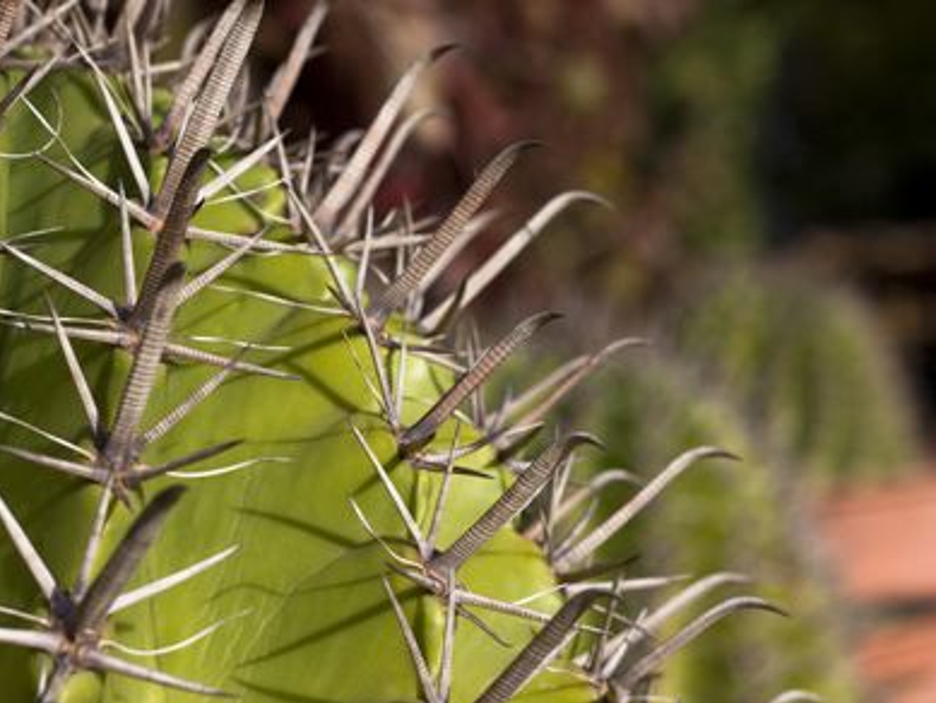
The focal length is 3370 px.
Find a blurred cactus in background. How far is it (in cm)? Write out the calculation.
Position in the image: (807, 371)
Edges: (715, 285), (910, 468)
Size in the image = sqrt((910 - 715)^2 + (468 - 285)^2) = 267 px
Actual size: about 20.7 cm
Depth = focal length * actual size / size in the image = 3370 * 20.7 / 267 = 261.3 cm
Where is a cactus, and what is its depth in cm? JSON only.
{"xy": [730, 557], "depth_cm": 180.5}
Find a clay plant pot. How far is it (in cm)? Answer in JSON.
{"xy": [932, 566], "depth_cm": 230.1}
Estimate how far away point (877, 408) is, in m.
2.60
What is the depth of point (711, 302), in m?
2.62
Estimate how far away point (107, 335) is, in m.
1.17
